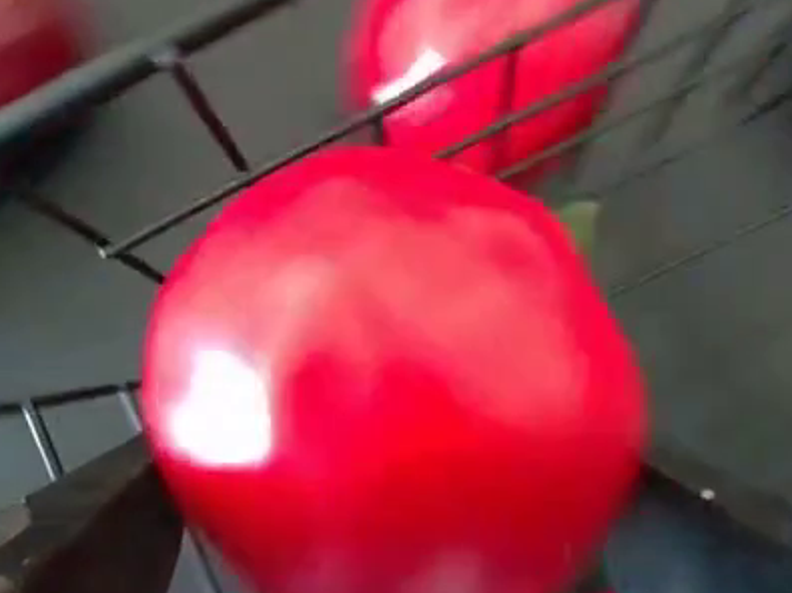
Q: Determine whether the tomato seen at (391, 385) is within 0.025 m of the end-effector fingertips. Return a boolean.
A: false
